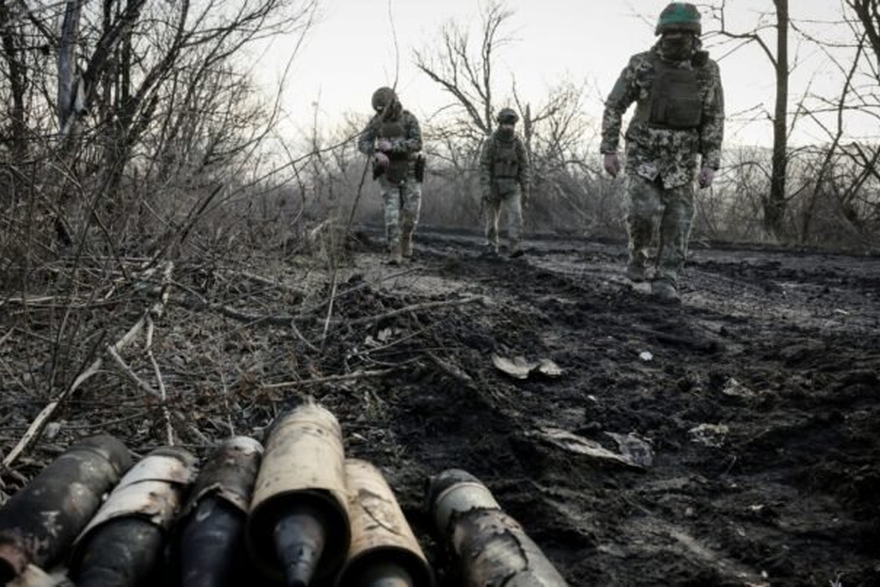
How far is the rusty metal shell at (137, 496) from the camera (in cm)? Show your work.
Opposite edges: (77, 544), (195, 457)
True span ≈ 38.0 cm
Span in the image = √((195 - 77)² + (544 - 457)²) = 147 px
Focal length ≈ 690 px
Distance from the camera = focal length · true span / span in the image = 690 · 38.0 / 147 = 178.4 cm
